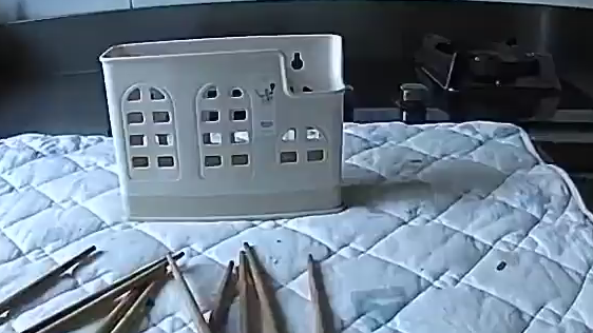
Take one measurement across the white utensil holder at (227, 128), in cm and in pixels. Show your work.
True size ≈ 18.7 cm
Edges: (112, 131), (341, 125)
Size in pixels = √((341 - 112)² + (131 - 125)²) = 229 px
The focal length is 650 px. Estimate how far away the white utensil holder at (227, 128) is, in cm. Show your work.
Depth = focal length · true size / size in pixels = 650 · 18.7 / 229 = 53.1 cm
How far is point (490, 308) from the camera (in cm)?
40.4
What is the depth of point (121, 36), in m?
1.241
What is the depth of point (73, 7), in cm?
124.4
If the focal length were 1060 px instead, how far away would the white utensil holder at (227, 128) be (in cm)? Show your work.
Depth = focal length · true size / size in pixels = 1060 · 18.7 / 229 = 86.6 cm
